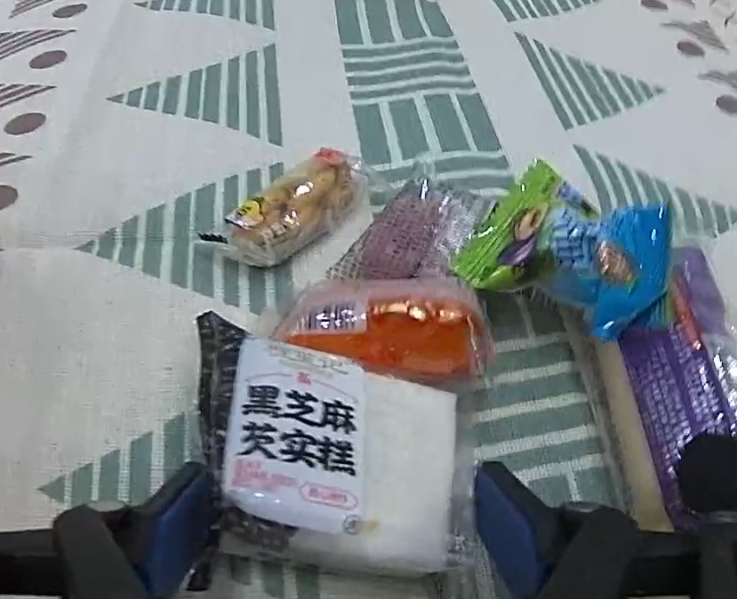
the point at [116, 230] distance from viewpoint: 8 inches
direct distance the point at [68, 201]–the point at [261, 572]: 6 inches
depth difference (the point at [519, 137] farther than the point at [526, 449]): 3 inches
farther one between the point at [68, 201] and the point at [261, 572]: the point at [68, 201]
